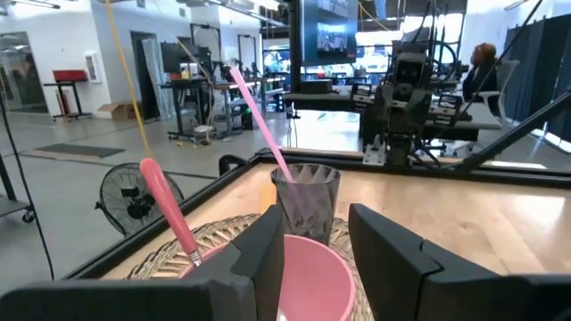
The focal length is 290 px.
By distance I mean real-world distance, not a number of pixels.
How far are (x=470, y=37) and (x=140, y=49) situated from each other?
215.24 inches

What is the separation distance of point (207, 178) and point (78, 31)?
4.481m

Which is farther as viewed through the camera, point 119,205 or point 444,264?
point 119,205

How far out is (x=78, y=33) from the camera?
5.218 m

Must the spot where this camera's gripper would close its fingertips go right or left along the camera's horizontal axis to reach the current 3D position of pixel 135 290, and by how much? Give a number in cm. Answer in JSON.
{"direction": "left", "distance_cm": 2.9}

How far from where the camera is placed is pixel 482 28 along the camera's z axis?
3922mm

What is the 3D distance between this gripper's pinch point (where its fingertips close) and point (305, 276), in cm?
20.5

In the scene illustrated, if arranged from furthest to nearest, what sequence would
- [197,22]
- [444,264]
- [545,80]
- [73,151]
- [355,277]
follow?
1. [197,22]
2. [73,151]
3. [545,80]
4. [355,277]
5. [444,264]

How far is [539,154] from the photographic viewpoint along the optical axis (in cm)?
322.4

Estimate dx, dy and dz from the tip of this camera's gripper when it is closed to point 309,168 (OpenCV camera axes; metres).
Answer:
(0.020, -0.011, 0.305)

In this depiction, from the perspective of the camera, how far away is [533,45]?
360.3cm

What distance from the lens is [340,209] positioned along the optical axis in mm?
531

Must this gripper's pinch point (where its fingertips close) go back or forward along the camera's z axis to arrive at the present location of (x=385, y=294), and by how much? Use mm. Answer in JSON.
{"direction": "back", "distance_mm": 33}

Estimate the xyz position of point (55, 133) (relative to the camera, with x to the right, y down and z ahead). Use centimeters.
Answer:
(-399.7, -51.2, 492.2)

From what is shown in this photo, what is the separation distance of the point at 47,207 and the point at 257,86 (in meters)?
3.816

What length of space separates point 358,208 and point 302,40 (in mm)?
1098

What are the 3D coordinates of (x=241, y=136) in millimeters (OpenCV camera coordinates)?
(-778, -436, 4823)

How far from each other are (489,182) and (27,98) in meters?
7.344

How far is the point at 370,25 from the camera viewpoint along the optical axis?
4.000m

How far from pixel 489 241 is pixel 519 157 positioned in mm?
3555

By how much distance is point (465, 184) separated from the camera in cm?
62.6

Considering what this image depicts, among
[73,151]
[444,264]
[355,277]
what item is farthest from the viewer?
[73,151]

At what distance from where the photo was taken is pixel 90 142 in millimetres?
4403

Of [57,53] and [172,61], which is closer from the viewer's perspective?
[172,61]

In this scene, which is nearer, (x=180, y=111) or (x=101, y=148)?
(x=101, y=148)

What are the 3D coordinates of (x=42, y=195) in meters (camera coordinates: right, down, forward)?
(-2.326, 0.309, 2.707)

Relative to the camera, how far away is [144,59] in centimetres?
538.1
